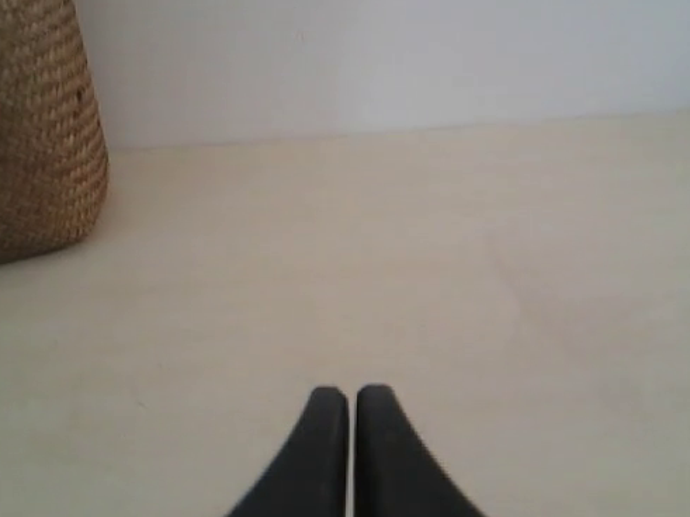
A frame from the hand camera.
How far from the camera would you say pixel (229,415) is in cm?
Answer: 37.2cm
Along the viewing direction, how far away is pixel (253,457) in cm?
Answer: 34.7cm
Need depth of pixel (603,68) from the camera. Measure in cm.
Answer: 63.8cm
